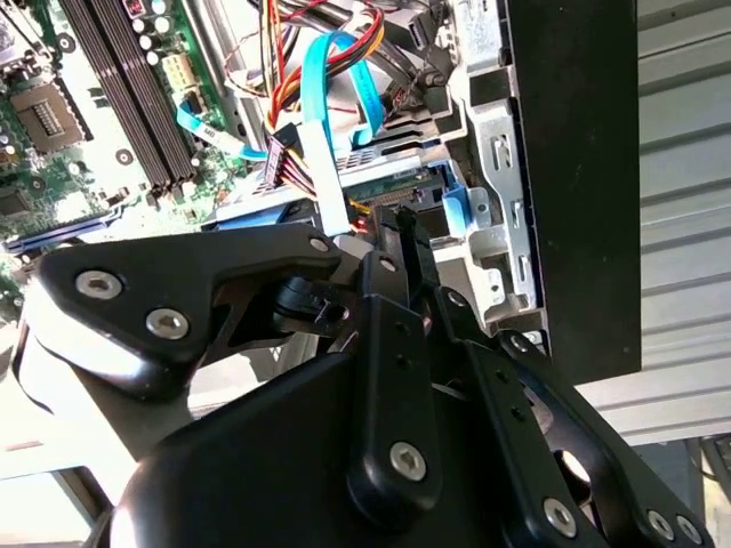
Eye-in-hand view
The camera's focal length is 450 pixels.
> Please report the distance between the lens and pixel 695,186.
approximately 0.321 meters
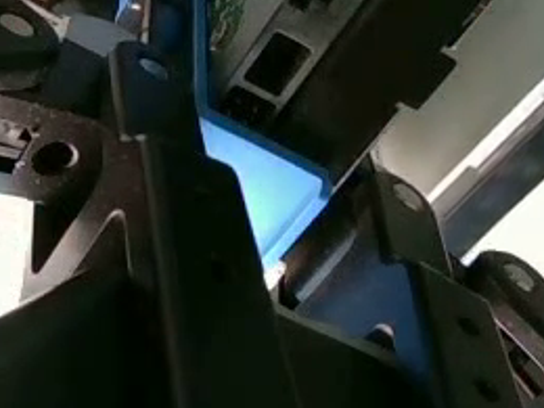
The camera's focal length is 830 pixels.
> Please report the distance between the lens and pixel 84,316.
approximately 0.079 meters
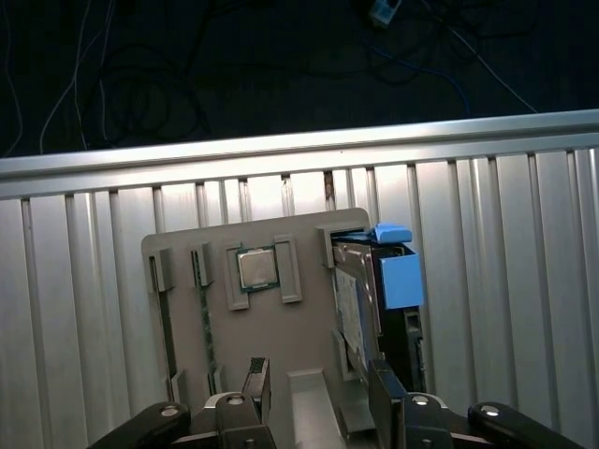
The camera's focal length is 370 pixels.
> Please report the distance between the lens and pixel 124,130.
approximately 1.147 meters
